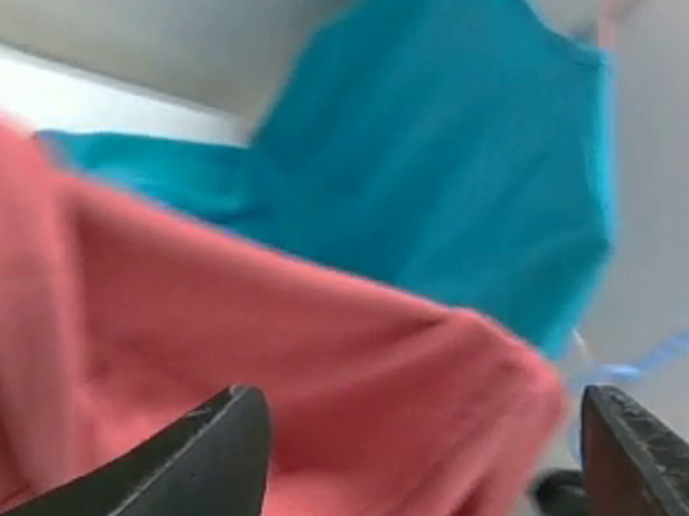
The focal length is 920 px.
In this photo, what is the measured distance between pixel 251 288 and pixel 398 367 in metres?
0.045

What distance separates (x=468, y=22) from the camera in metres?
0.767

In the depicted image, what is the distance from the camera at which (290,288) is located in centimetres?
23.9

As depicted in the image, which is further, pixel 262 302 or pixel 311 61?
pixel 311 61

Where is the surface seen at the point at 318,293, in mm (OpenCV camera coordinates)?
(-6, 9, 240)

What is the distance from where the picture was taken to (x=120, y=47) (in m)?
0.912

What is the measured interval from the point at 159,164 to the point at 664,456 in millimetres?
764

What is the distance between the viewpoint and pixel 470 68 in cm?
74.8

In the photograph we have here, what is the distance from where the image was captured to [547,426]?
26.0cm

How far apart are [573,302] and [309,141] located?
40.7 cm

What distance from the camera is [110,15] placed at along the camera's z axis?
876mm

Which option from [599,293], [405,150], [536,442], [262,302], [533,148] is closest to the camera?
[262,302]

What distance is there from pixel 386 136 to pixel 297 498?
0.614 m

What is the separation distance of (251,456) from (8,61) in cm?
74.7

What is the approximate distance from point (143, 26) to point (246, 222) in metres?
0.213

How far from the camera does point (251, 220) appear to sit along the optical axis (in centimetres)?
87.5

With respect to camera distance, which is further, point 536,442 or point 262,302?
point 536,442

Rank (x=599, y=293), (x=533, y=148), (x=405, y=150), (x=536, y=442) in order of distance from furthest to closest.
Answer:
(x=599, y=293)
(x=405, y=150)
(x=533, y=148)
(x=536, y=442)

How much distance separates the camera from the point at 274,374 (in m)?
0.251

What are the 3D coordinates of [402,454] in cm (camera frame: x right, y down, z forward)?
(1.6, 5.5, 25.4)

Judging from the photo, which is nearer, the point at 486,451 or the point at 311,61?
the point at 486,451

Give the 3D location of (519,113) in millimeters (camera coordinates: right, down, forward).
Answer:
(132, -109, 682)

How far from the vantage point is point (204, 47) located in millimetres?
954
